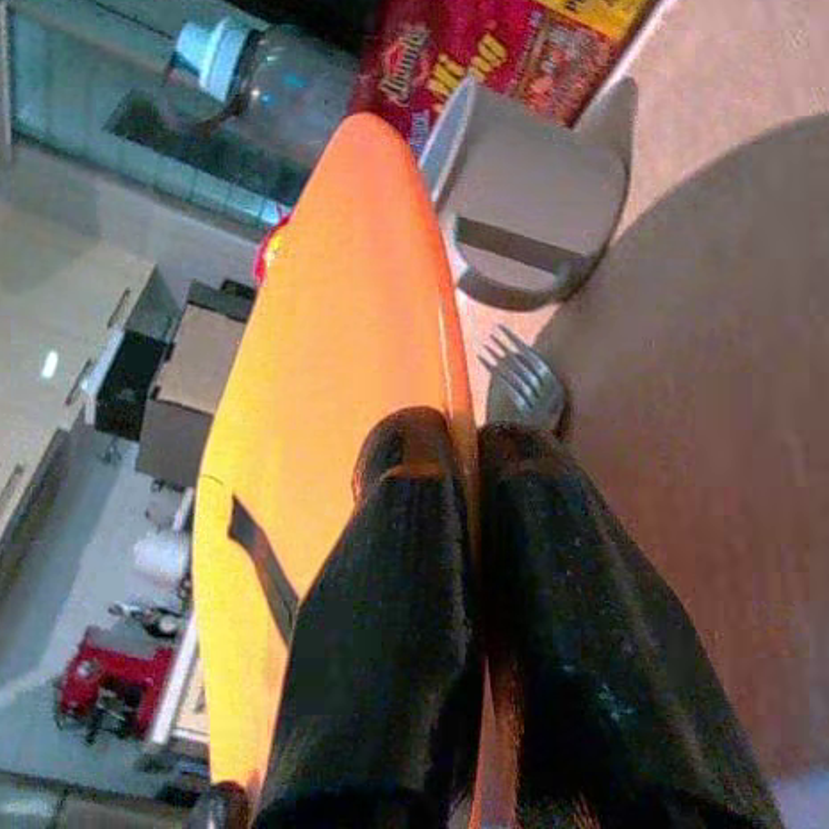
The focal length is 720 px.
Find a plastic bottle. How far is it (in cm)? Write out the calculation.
Pixel: (305, 70)
Edges: (237, 127), (285, 26)
Size in the image = sqrt((285 - 237)**2 + (127 - 26)**2) = 112 px
Physical size ~ 8.2 cm
Depth = focal length * physical size / size in the image = 720 * 8.2 / 112 = 52.7 cm
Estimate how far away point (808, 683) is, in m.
0.139
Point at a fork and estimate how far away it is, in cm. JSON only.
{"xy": [526, 393], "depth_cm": 29.5}
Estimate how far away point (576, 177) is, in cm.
29.4
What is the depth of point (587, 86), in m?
0.372
